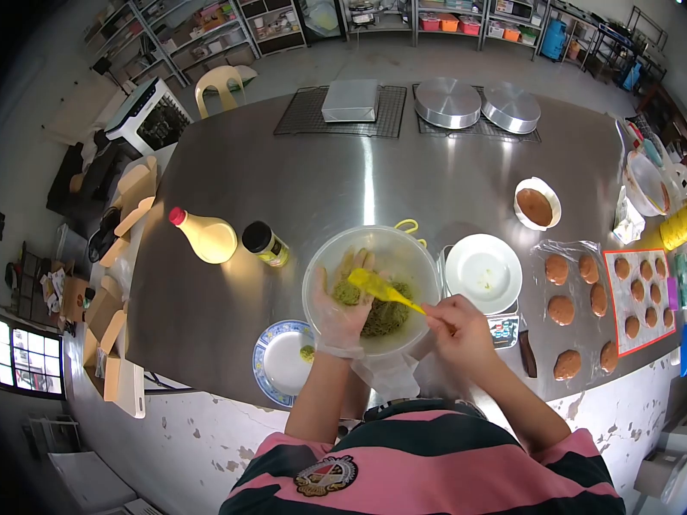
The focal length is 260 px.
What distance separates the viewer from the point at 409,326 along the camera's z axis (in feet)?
1.64

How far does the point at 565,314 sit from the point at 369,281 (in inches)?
19.47

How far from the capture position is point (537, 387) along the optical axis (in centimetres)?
40.5

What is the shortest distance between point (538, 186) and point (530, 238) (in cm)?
13.5

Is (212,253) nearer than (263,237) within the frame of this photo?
No

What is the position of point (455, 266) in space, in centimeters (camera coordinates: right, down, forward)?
(21.7, 1.8, 48.0)

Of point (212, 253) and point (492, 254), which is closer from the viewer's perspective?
point (492, 254)

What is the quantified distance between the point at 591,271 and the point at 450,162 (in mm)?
566

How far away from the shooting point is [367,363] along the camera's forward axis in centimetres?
48.7

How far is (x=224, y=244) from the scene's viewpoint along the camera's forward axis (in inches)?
24.27

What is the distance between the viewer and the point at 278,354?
1.734 ft

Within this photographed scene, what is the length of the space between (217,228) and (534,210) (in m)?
0.76

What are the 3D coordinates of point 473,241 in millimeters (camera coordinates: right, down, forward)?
(259, -33, 483)

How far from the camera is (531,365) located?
0.41 meters

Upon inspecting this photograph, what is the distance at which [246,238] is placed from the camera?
1.723ft

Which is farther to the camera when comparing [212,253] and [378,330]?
[212,253]

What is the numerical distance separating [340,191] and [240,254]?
1397 millimetres

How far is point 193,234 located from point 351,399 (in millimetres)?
540

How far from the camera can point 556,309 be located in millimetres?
447

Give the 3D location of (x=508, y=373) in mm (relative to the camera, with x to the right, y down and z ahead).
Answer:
(198, 143, 253)

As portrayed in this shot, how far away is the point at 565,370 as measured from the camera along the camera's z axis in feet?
1.29
